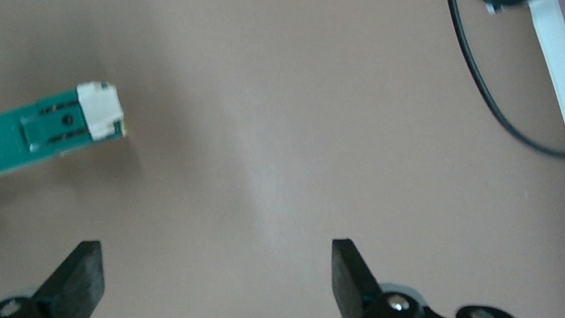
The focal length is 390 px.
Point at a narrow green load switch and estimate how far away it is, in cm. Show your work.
Position in the image: (1, 143)
Edge pixels: (29, 105), (46, 159)
Size in pixels = sqrt((46 - 29)**2 + (159 - 105)**2) = 57 px
True size ~ 4.3 cm
Depth = focal length * true size / size in pixels = 390 * 4.3 / 57 = 29.4 cm
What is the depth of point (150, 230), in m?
0.34
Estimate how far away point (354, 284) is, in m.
0.12
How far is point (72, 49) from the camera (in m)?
0.33
